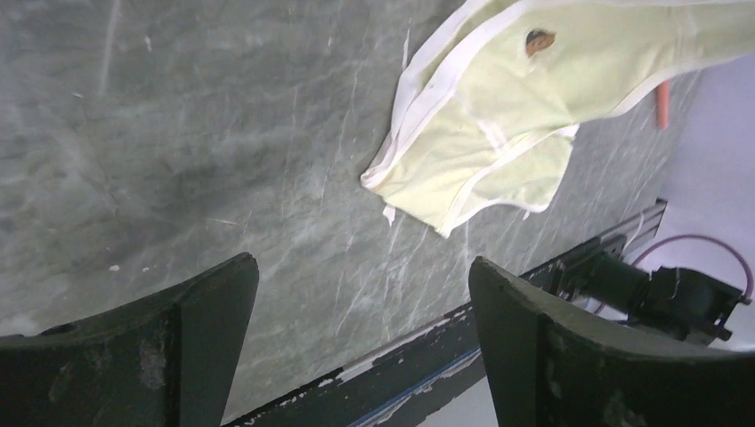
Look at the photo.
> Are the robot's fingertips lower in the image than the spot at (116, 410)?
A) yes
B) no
B) no
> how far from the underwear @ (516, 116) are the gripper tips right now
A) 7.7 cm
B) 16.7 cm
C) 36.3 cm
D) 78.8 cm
B) 16.7 cm
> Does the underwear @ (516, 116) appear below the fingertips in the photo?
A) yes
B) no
B) no
